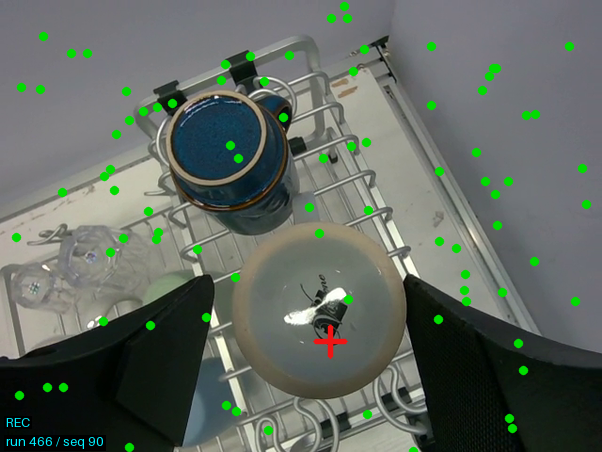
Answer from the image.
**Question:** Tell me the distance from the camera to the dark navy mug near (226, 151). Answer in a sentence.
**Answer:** The camera is 17.7 centimetres from the dark navy mug near (226, 151).

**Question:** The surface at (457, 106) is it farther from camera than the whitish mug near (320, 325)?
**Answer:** Yes

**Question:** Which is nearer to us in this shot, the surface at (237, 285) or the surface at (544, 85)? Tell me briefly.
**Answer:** Closer: the surface at (237, 285)

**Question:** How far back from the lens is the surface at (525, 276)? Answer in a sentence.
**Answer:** It's 46.7 centimetres away.

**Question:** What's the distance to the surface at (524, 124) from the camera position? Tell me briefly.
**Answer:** Roughly 36.4 centimetres.

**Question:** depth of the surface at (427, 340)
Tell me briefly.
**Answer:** Maybe 11.3 centimetres.

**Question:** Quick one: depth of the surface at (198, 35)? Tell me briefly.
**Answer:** 43.0 centimetres from the camera.

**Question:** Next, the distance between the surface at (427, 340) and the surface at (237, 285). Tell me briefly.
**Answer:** About 7.3 centimetres apart.

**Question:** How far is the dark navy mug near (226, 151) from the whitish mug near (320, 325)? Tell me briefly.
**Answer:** Around 9.3 centimetres, point to point.

